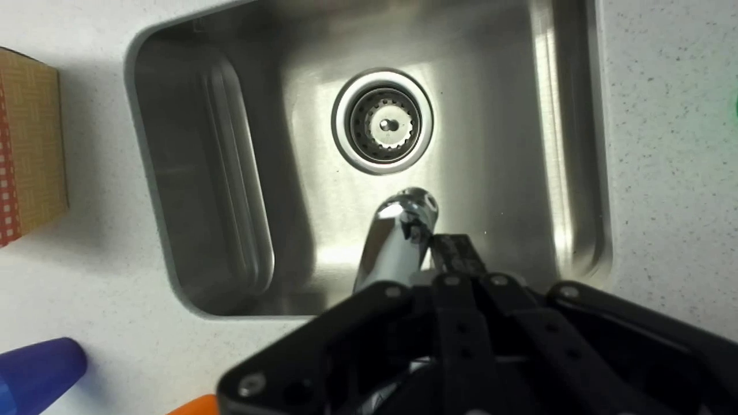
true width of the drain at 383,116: 11.6 cm
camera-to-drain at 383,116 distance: 49.1 cm
